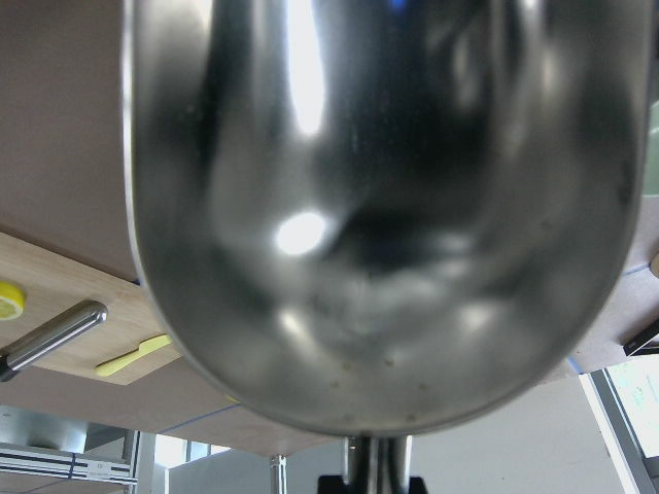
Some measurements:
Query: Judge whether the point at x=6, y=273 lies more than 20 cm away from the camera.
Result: Yes.
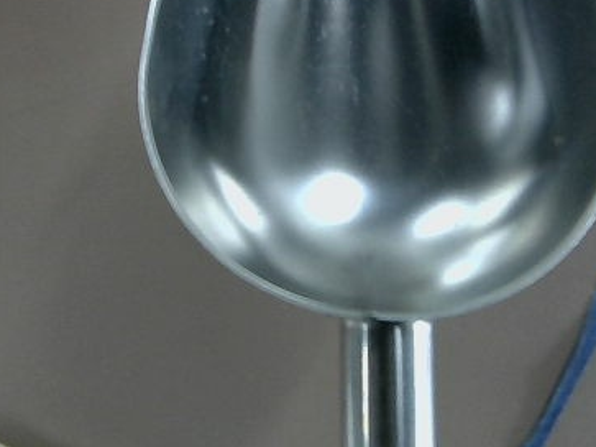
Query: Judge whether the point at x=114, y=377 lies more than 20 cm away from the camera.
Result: Yes.
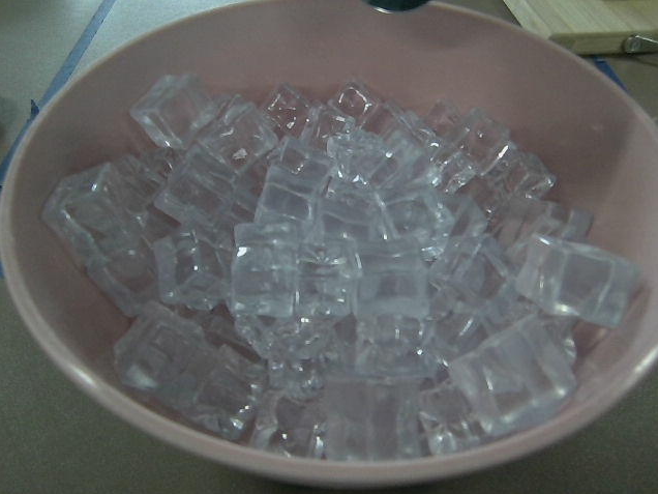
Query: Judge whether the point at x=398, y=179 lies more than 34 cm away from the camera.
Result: No.
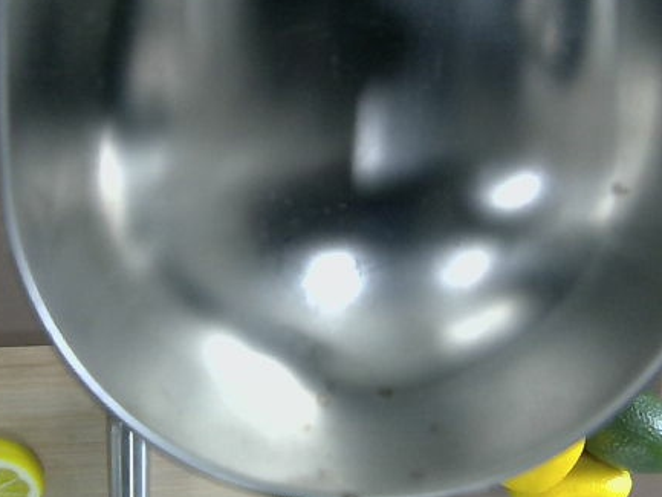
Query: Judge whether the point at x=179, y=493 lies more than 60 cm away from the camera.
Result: No.
